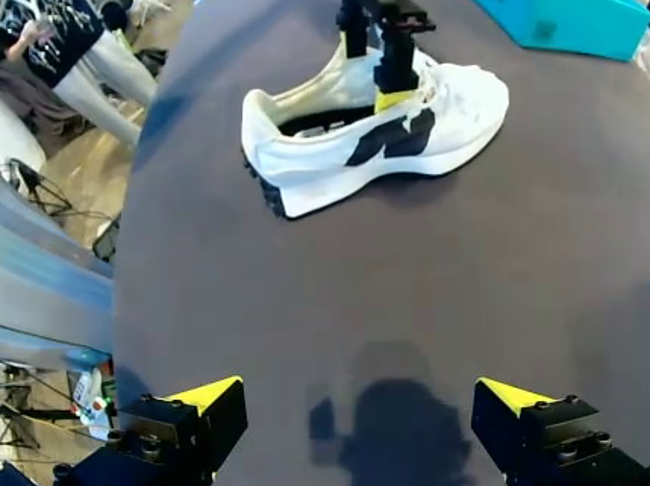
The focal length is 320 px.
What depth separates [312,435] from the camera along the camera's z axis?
0.244 m

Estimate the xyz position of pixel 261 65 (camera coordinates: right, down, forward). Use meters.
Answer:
(-0.109, -0.286, 0.452)

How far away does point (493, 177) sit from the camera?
300 mm

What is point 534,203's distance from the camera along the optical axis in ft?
0.917

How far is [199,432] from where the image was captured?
0.245ft

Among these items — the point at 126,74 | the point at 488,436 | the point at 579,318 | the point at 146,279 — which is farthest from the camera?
the point at 126,74

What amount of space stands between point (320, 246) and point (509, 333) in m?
0.197

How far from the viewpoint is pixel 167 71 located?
20.76 inches

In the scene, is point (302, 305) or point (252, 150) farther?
point (302, 305)

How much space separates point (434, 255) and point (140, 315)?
332 mm

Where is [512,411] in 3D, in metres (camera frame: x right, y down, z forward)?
(0.054, 0.049, 0.071)

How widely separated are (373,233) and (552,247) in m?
0.184

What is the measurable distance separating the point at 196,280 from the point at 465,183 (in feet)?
0.994

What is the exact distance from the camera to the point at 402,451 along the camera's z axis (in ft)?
0.730

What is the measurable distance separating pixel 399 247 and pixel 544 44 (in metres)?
0.451

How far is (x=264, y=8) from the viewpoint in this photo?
0.557m

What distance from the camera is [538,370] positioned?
22.1 cm

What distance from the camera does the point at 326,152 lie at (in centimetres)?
25.9

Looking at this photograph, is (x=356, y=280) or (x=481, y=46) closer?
(x=356, y=280)

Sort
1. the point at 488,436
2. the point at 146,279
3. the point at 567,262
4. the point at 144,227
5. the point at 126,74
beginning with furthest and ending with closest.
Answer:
the point at 126,74, the point at 144,227, the point at 146,279, the point at 567,262, the point at 488,436

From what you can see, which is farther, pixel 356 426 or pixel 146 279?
pixel 146 279

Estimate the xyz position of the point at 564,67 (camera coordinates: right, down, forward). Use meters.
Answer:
(0.372, -0.300, 0.349)

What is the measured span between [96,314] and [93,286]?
0.208 ft
